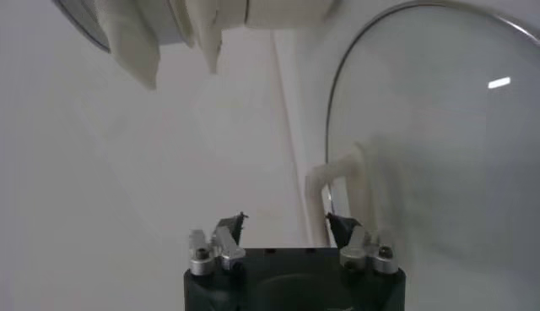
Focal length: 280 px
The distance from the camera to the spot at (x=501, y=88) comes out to 14.7 cm.
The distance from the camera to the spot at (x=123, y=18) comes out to 19.3 cm.
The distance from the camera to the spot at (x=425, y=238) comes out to 22.5 cm.
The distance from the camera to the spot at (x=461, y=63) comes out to 16.9 cm.
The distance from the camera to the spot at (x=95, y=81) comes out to 46.1 cm.
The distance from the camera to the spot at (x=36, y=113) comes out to 43.7 cm.
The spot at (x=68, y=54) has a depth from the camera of 45.9 cm.
